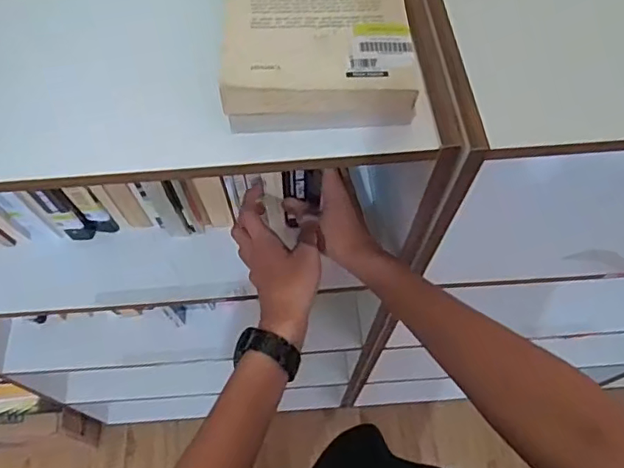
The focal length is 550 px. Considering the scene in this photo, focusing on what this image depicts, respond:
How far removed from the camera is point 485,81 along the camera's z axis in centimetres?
57.3

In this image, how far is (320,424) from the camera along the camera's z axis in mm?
1507

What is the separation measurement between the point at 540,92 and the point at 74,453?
136.1 centimetres

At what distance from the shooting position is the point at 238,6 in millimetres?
405

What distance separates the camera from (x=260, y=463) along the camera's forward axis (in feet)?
4.96

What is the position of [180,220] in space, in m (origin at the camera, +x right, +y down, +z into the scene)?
(-0.161, -0.018, 0.662)

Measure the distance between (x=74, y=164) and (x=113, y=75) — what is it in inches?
4.63

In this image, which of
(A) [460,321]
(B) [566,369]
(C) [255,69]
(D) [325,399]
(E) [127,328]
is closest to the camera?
(C) [255,69]

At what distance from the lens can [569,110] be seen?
1.702 feet

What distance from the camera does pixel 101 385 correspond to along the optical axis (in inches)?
55.70

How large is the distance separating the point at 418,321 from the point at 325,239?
128 mm

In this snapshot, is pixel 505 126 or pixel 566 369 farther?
pixel 505 126

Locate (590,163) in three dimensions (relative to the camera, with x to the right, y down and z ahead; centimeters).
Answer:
(41.9, -11.0, 84.7)

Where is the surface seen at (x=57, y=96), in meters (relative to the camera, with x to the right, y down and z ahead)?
(-0.291, -0.159, 0.597)

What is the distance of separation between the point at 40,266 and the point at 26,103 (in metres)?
0.25

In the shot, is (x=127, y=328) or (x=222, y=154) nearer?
(x=222, y=154)

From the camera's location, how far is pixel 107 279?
0.72 m

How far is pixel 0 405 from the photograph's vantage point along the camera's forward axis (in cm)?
120.3

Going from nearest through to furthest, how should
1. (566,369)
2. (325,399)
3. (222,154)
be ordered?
1. (566,369)
2. (222,154)
3. (325,399)

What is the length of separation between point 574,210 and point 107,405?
3.862 feet

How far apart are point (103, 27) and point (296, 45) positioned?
1.121ft

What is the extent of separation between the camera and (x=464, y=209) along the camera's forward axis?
3.391 ft

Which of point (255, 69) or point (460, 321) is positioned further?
point (460, 321)
